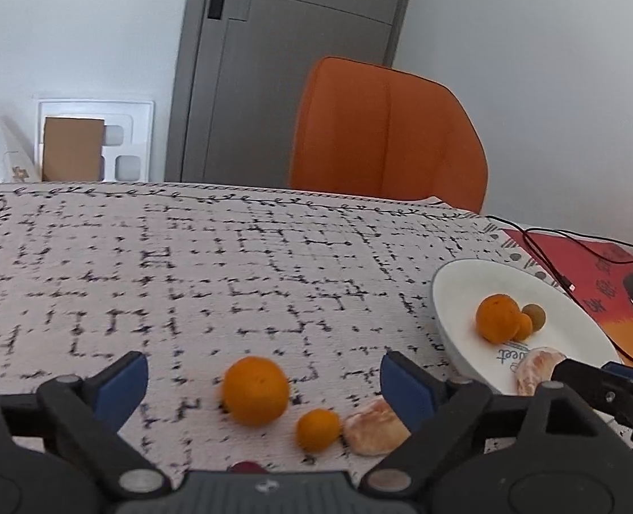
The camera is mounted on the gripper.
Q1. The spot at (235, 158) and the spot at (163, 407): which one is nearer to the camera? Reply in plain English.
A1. Between the spot at (235, 158) and the spot at (163, 407), the lens is nearest to the spot at (163, 407).

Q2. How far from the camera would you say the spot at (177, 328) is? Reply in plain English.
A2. Judging by eye, the spot at (177, 328) is 27.0 cm from the camera.

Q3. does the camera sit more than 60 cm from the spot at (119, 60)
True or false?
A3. True

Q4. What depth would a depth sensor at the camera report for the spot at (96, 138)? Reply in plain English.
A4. Measured from the camera, the spot at (96, 138) is 139.5 cm away.

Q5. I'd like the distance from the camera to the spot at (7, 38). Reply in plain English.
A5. The spot at (7, 38) sits 109.5 cm from the camera.

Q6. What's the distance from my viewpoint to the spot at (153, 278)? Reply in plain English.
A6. The camera is separated from the spot at (153, 278) by 31.0 cm.

